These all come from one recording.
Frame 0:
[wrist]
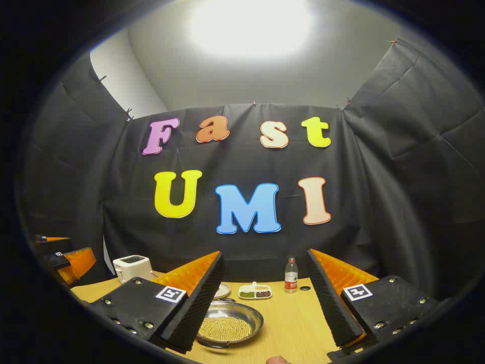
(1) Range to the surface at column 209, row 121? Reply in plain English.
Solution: Measured from the camera, the surface at column 209, row 121 is 1150 mm away.
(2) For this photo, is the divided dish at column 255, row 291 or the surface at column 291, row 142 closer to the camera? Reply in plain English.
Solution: Looking at the divided dish at column 255, row 291 and the surface at column 291, row 142, what sits nearer the lens is the divided dish at column 255, row 291.
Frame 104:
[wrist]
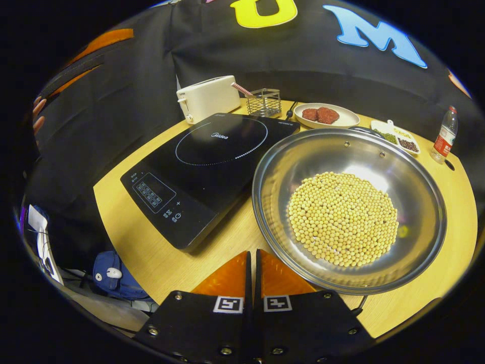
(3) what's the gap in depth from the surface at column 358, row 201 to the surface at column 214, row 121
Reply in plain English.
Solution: The depth of the surface at column 214, row 121 minus the depth of the surface at column 358, row 201 comes out to 203 mm.
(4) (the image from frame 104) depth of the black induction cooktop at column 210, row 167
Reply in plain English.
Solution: Measured from the camera, the black induction cooktop at column 210, row 167 is 261 mm away.
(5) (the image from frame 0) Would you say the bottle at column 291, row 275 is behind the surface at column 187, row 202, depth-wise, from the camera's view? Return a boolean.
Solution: False
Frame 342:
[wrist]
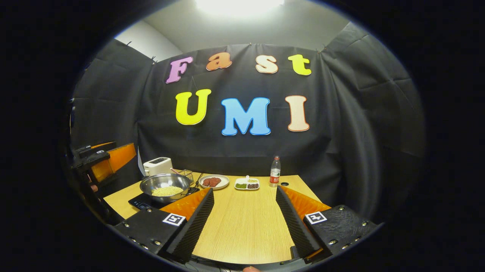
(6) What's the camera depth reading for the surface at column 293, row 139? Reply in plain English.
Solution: Looking through the camera, the surface at column 293, row 139 is about 866 mm away.
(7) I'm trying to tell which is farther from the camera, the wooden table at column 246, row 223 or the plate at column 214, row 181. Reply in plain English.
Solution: Depth comparison of the wooden table at column 246, row 223 and the plate at column 214, row 181: the farther is the plate.
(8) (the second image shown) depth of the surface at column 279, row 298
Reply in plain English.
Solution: In camera coordinates, the surface at column 279, row 298 has a depth of 62 mm.
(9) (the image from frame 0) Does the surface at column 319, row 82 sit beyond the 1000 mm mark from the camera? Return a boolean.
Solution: True
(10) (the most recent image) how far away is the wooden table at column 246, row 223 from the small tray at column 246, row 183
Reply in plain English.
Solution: The 3D distance between the small tray at column 246, row 183 and the wooden table at column 246, row 223 comes to 374 mm.
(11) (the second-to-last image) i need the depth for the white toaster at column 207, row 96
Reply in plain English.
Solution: From where the picture was taken, the white toaster at column 207, row 96 is about 454 mm away.
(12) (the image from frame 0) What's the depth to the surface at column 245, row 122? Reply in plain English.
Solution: Seen from the camera, the surface at column 245, row 122 lies at a depth of 1146 mm.
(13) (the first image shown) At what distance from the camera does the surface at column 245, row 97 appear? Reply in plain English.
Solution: The depth of the surface at column 245, row 97 is 2621 mm.
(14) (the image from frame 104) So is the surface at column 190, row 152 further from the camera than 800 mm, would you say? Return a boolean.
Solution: False
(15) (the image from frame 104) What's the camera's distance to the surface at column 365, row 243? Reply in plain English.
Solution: The surface at column 365, row 243 has a depth from the camera of 156 mm.
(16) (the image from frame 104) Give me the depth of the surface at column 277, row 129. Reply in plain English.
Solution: The camera is separated from the surface at column 277, row 129 by 319 mm.
